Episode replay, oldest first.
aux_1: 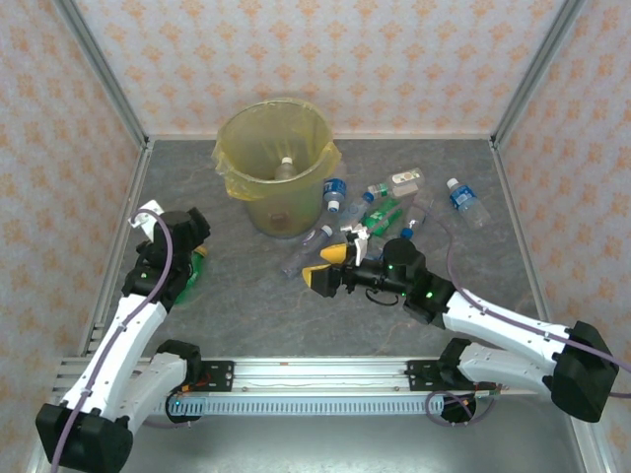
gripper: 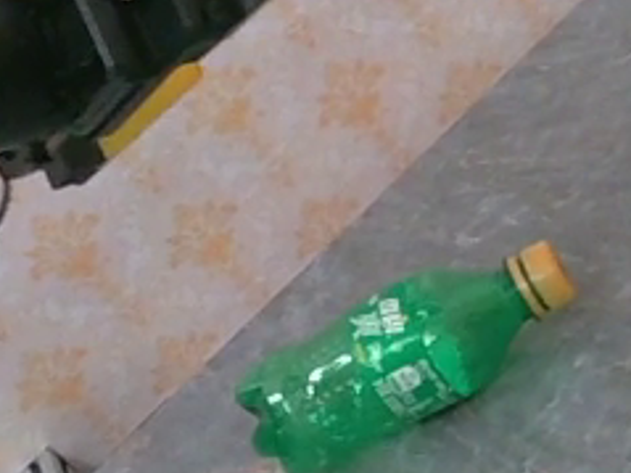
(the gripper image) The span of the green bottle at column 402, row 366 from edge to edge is six centimetres.
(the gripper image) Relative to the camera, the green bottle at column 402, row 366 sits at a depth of forty-five centimetres.
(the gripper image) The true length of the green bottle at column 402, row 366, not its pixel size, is sixteen centimetres.
